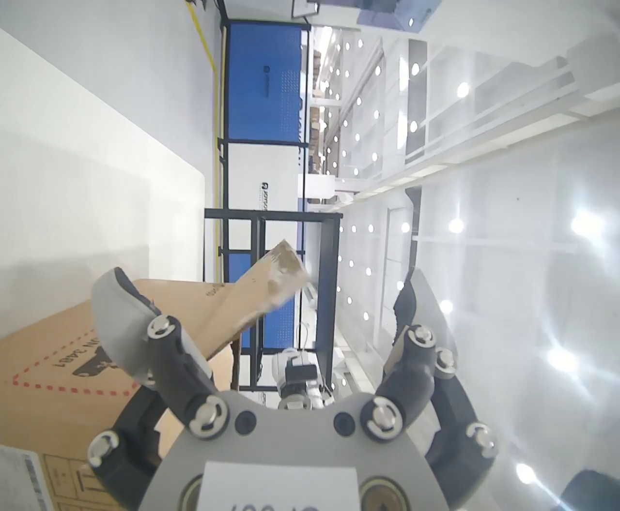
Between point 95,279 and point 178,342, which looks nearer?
point 178,342

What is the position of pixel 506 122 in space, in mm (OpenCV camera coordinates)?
(3405, -2222, 3480)

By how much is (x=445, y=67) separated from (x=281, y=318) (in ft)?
16.596

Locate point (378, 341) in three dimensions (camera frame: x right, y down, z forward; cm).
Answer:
(204.6, 204.0, 574.5)

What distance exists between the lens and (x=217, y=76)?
2734mm

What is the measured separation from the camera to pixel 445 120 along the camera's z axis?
4.020 m

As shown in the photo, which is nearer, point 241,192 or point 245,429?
point 245,429

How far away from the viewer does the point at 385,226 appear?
564.0 cm

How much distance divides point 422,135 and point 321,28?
2572 millimetres

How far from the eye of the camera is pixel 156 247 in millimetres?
442

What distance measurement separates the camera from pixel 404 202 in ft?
17.336

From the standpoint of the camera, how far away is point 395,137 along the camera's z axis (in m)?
4.666

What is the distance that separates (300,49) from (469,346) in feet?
17.772

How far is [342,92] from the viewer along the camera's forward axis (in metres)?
4.488

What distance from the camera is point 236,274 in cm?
310.4

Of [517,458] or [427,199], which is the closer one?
[517,458]

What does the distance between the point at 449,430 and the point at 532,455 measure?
17.920 feet
